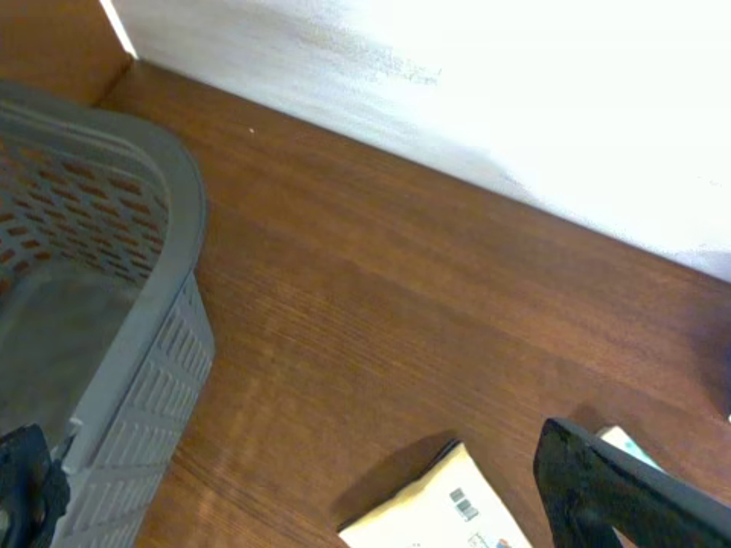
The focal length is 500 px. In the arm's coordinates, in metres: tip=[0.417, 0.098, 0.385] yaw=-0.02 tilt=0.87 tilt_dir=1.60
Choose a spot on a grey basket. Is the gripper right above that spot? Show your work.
Grey basket: at (6, 203)
Spot straight below the gripper: (321, 481)
Offset right in the picture ≈ -0.273 m
Offset up in the picture ≈ 0.224 m
Picture right, in the arm's axes = (cos(yaw), sin(yaw)) = (cos(-0.02), sin(-0.02)) = (1.000, -0.020)
Picture up, in the arm's axes = (-sin(yaw), cos(yaw)) = (0.020, 1.000)
Move = offset right × picture right + offset up × picture up = -0.273 × (1.000, -0.020) + 0.224 × (0.020, 1.000) = (-0.269, 0.229) m
Goal = tip + move = (0.417, 0.098) + (-0.269, 0.229) = (0.148, 0.327) m
Distance to move = √((-0.269)² + 0.229²) = 0.353 m
Lined up (within 0.02 m)? 0.353 ≥ 0.02, so no
